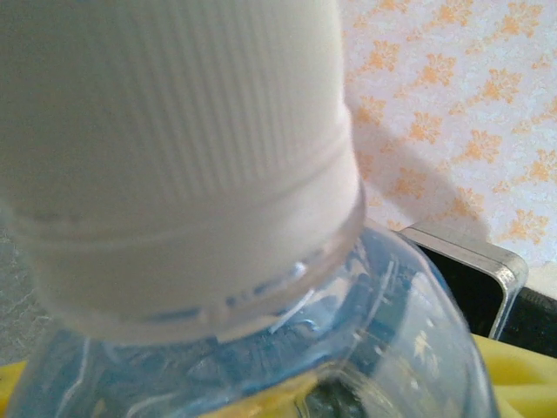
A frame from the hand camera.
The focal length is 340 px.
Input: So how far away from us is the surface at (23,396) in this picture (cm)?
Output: About 6.2 centimeters.
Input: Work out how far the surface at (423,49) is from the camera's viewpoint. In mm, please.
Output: About 547 millimeters.
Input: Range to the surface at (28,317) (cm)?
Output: About 31.4 centimeters.
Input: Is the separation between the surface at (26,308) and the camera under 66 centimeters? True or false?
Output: True.
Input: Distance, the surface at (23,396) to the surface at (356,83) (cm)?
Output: About 62.0 centimeters.
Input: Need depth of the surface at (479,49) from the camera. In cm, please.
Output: About 51.3 centimeters.
